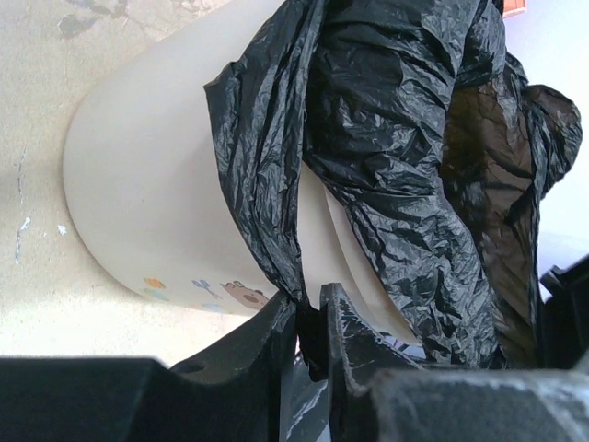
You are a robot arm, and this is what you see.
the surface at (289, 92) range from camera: 125 mm.
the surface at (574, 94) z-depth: 624 mm.
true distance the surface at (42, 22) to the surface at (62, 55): 22 mm.
